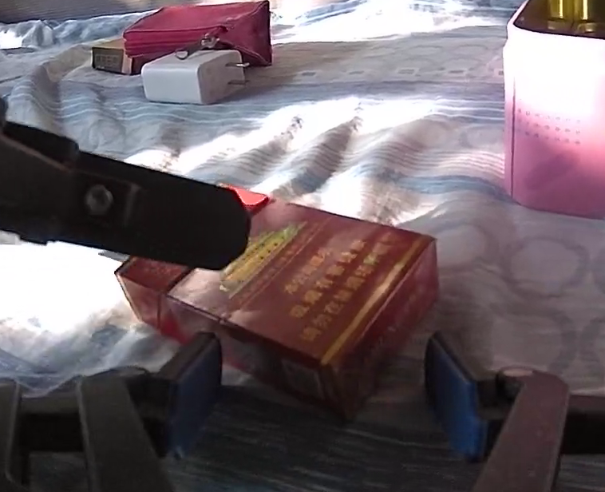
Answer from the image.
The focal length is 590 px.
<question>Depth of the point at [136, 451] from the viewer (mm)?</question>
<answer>72 millimetres.</answer>
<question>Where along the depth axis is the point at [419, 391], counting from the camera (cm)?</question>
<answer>15.0 centimetres.</answer>
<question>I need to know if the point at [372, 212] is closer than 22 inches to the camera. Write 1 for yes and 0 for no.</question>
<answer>1</answer>
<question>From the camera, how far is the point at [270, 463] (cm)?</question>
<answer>14.7 centimetres.</answer>
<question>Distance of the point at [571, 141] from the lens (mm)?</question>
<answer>204 millimetres.</answer>
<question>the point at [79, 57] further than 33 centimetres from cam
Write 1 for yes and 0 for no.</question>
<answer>1</answer>
